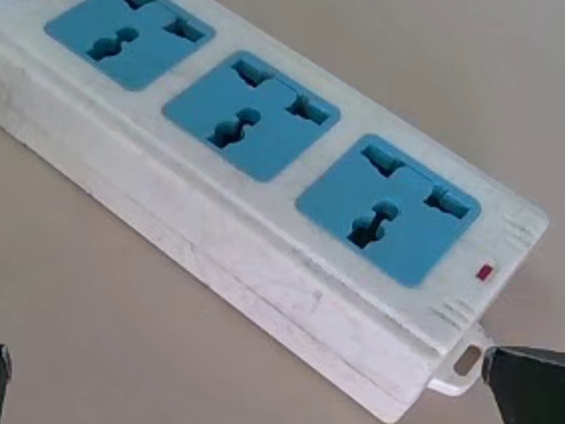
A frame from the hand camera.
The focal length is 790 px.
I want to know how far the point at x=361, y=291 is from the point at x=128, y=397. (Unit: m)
0.066 m
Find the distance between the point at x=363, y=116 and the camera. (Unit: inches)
8.7 in
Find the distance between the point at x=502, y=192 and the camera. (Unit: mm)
214 mm
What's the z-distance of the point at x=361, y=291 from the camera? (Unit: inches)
7.3 in
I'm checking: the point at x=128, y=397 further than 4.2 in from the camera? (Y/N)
Y
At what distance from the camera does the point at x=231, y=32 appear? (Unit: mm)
232 mm
